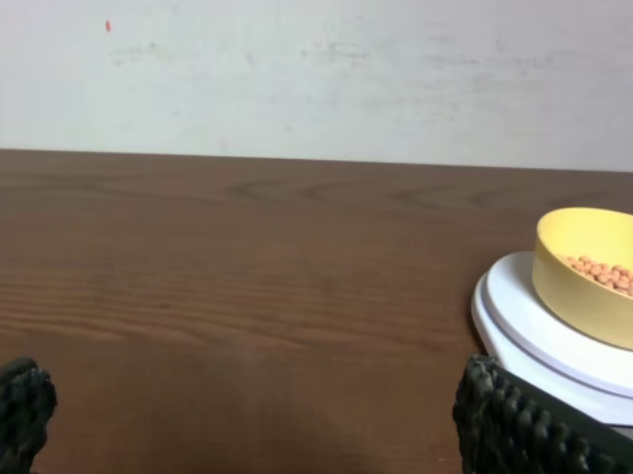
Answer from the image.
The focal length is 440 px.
> Sideways move to line up with the scale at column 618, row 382, please.
217mm right
> How far off is the pale-yellow bowl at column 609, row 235 from the hand's fingertips?
about 356mm
> How far past the fingertips, in the pointing direction, is the scale?
about 122mm
